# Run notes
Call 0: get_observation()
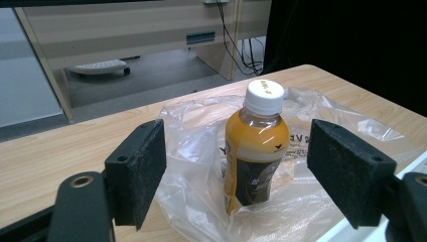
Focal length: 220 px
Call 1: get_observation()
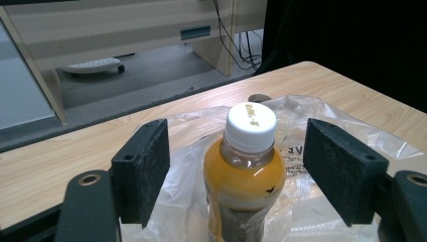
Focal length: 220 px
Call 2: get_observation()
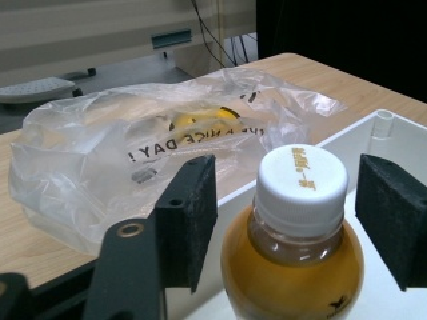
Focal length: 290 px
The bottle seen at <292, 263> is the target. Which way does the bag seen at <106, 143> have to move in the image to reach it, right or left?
Right
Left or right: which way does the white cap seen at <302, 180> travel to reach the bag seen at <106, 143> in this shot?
Left
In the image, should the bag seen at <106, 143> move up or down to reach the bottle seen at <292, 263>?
Down
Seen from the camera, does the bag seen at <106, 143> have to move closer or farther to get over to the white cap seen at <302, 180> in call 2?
Closer
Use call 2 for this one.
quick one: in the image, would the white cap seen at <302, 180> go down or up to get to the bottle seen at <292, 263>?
Down
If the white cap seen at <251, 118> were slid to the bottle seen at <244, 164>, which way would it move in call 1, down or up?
Down
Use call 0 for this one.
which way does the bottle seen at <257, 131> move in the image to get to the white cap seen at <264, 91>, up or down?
Up
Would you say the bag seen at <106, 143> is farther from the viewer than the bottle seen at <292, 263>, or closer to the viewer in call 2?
Farther
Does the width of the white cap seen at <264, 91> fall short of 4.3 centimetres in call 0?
Yep
